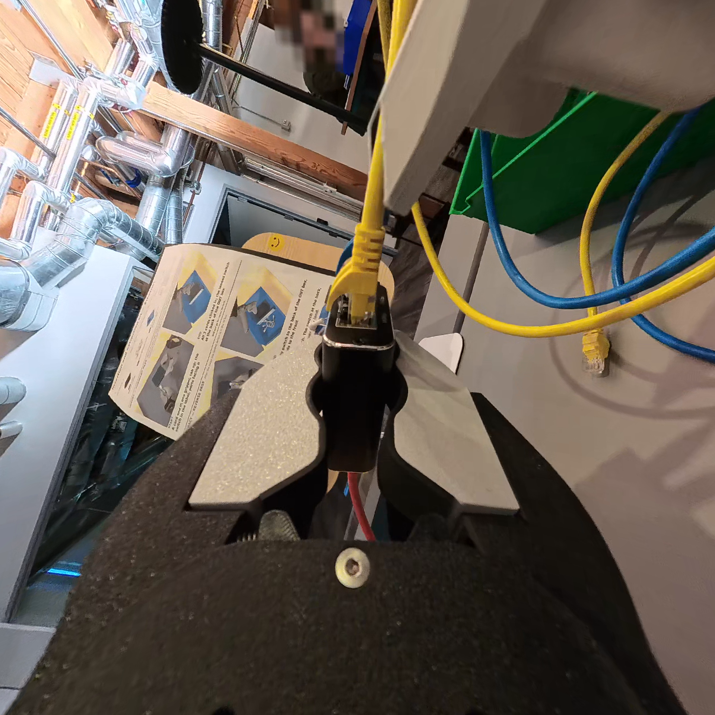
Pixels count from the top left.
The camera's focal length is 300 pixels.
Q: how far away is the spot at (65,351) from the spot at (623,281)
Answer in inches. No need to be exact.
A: 128 in
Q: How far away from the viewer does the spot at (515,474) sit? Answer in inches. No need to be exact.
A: 3 in
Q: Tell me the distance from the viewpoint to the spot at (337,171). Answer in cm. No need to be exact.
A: 278 cm
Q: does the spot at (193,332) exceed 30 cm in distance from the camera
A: Yes
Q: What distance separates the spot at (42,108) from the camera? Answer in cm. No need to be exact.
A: 234 cm
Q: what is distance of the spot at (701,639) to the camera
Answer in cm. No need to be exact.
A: 14 cm
